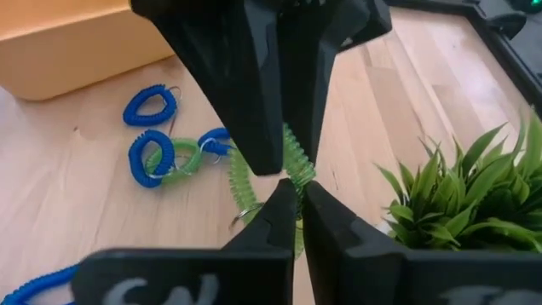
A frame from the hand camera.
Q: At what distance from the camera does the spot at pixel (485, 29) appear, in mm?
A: The spot at pixel (485, 29) sits about 473 mm away.
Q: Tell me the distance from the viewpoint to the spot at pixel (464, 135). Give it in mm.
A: I'd say 342 mm.
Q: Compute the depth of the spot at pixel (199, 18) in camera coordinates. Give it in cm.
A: 10.2 cm from the camera.
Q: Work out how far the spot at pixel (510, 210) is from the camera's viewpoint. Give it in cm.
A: The depth is 13.3 cm.
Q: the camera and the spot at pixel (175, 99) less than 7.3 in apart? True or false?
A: False
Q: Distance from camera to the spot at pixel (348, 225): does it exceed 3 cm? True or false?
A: True
